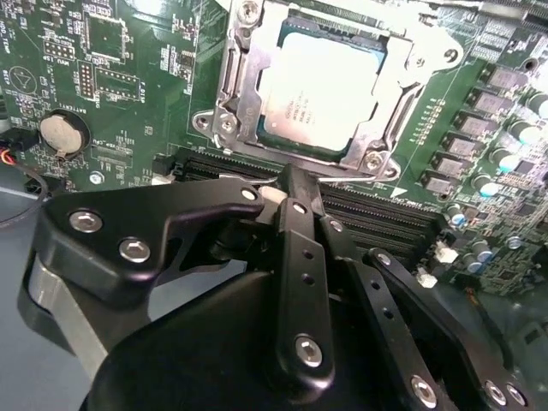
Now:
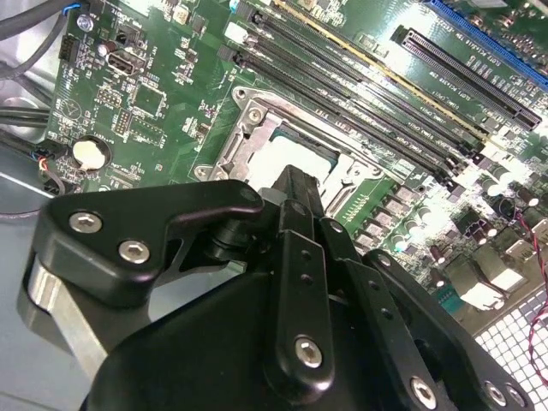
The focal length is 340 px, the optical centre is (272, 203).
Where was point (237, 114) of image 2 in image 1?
[225, 21]
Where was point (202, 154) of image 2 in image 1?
[196, 97]
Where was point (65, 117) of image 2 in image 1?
[21, 93]
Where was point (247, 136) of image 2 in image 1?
[245, 50]
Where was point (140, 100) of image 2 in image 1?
[97, 41]
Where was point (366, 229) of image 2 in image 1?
[450, 150]
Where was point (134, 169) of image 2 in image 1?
[121, 142]
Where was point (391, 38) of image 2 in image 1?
out of view
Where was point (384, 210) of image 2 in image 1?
[473, 114]
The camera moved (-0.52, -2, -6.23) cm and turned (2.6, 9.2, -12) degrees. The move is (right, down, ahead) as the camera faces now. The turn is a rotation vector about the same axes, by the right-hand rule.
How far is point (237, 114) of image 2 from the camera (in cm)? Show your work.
Match in image 1: (225, 21)
Lens distortion: small
Corrected for the turn = (225, 21) rotated by (-2.6, -9.2, 12) degrees = (208, 24)
Disparity in y = 24 − 114 = -90 px
Pixels from centre = 24 − 203 = -179 px
Depth = (focal length × move down − pixels from centre × move ahead) / disparity = (340 × (-2) − (-179) × (-6.23)) / (-90) = (-680 − 1115.17) / (-90) = -1795.17 / (-90) = 19.9 cm
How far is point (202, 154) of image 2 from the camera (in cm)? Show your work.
Match in image 1: (196, 97)
Lens distortion: small
Corrected for the turn = (196, 97) rotated by (-2.6, -9.2, 12) degrees = (161, 90)
Disparity in y = 90 − 154 = -64 px
Pixels from centre = 90 − 203 = -113 px
Depth = (focal length × move down − pixels from centre × move ahead) / disparity = (340 × (-2) − (-113) × (-6.23)) / (-64) = (-680 − 703.99) / (-64) = -1383.99 / (-64) = 21.6 cm
